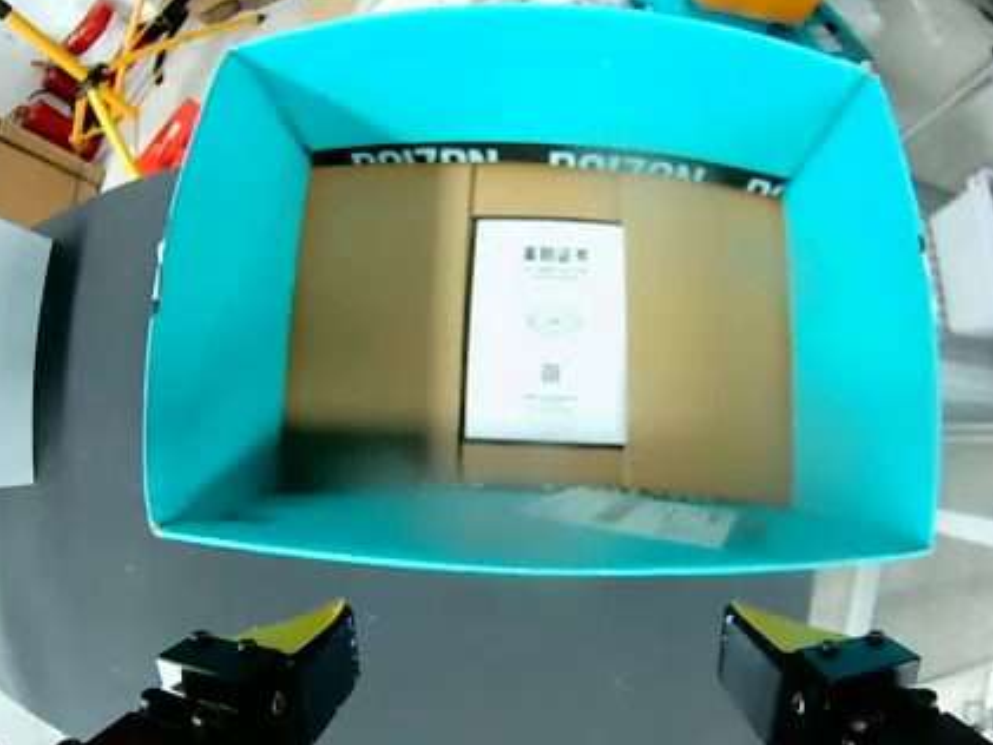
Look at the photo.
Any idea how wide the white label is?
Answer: Approximately 0.112 m
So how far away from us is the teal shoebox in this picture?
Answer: Approximately 0.234 m
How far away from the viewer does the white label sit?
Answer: Approximately 0.347 m
